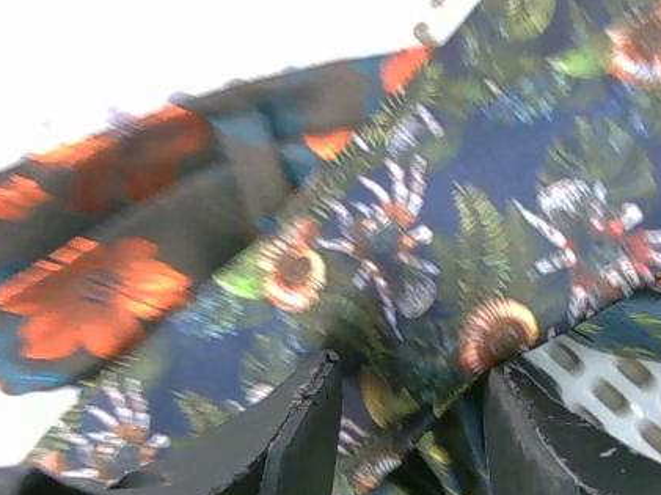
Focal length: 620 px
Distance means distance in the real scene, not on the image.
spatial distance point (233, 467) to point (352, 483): 7.2 centimetres.
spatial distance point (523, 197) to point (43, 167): 11.8 centimetres.
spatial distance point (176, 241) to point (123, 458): 5.8 centimetres.
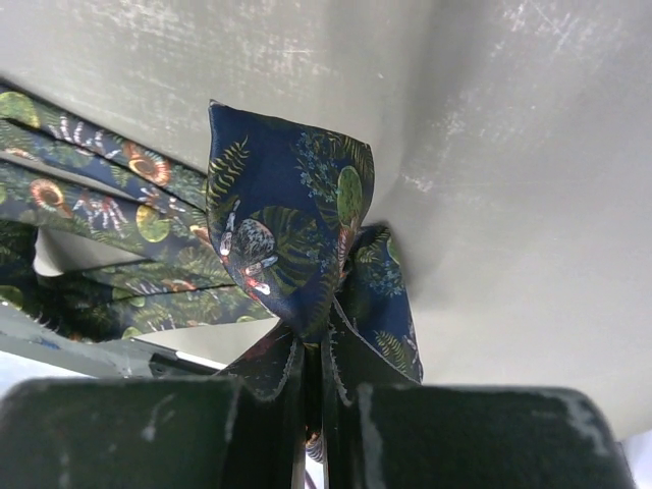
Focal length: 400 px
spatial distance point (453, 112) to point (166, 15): 9.8 centimetres.
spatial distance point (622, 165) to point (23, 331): 45.7 centimetres.
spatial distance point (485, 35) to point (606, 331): 16.1 centimetres.
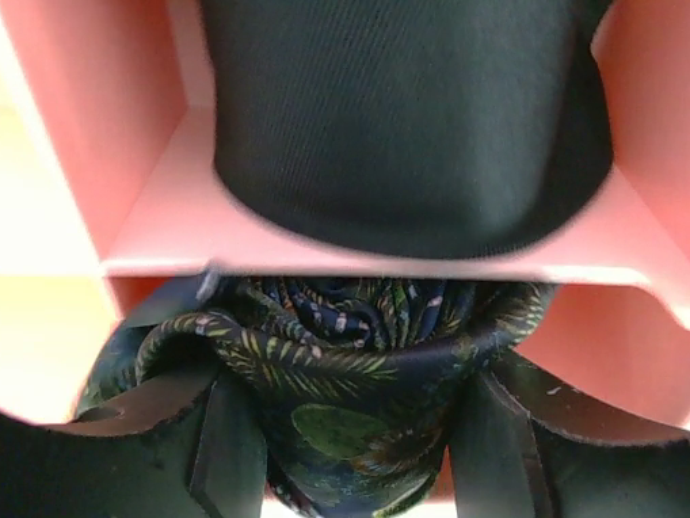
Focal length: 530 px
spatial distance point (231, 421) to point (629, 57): 11.6 centimetres.
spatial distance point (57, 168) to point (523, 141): 7.7 centimetres.
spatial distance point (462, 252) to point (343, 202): 2.4 centimetres.
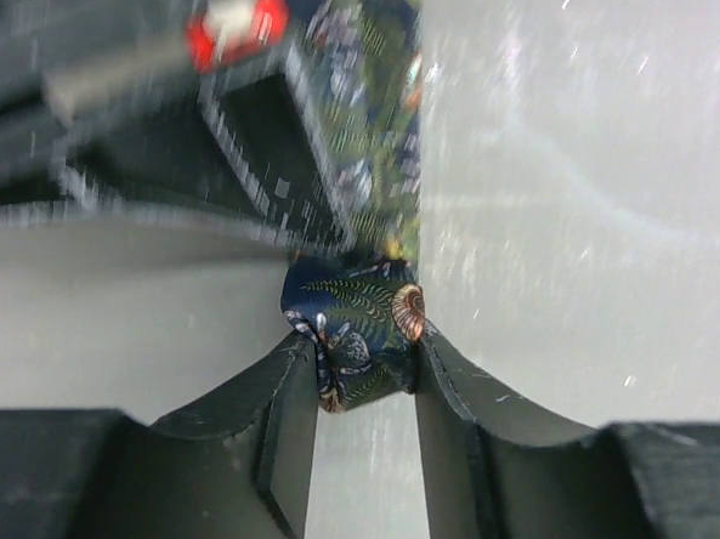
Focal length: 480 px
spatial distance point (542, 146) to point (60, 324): 20.1 centimetres.
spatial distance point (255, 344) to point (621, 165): 16.1 centimetres.
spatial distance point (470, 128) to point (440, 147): 1.4 centimetres.
